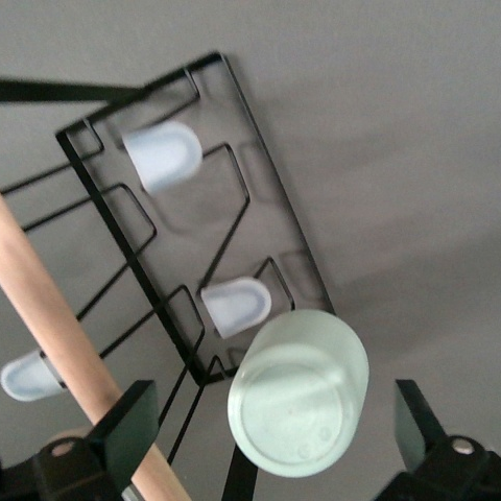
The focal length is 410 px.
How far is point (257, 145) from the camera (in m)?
0.288
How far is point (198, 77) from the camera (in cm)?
27.4
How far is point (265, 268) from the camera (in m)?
0.319
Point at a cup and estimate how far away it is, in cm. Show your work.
Position in the image: (296, 396)
Edge pixels: (241, 364), (357, 422)
Size in the image = √((357 - 241)² + (422 - 364)²) = 130 px
Real size ≈ 5.6 cm
Distance = focal length · real size / size in the image = 410 · 5.6 / 130 = 17.7 cm
